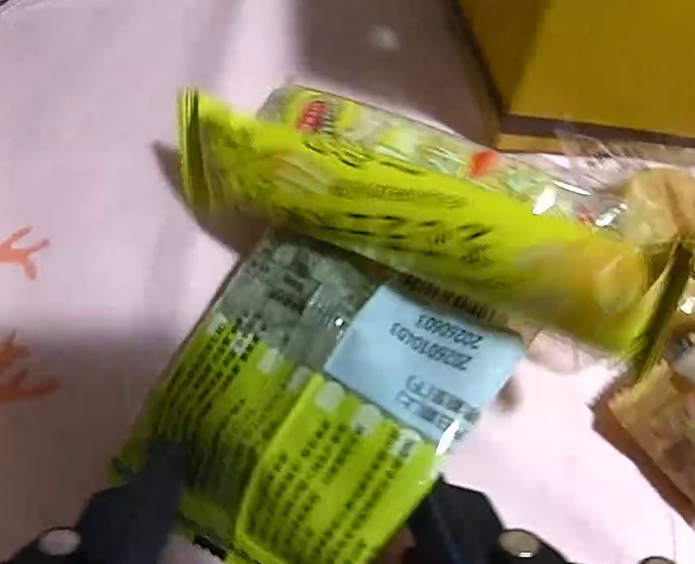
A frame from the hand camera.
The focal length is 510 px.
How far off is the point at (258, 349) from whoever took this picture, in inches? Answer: 4.4 inches
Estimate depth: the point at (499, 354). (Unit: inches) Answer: 3.9 inches
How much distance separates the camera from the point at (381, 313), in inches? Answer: 4.2 inches
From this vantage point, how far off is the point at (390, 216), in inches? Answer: 4.1 inches
